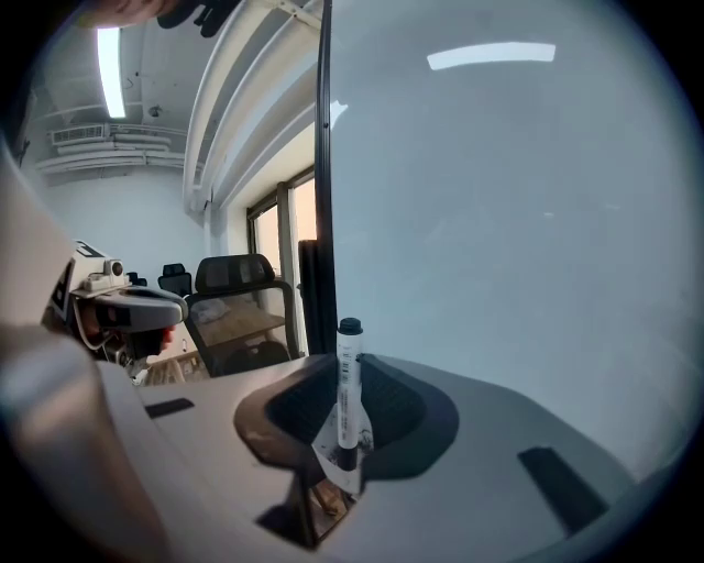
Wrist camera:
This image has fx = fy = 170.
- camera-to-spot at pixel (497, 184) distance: 6.6 centimeters
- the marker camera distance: 10.2 centimeters
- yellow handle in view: 0
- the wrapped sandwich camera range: No wrapped sandwich visible
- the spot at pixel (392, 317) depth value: 11.9 centimeters
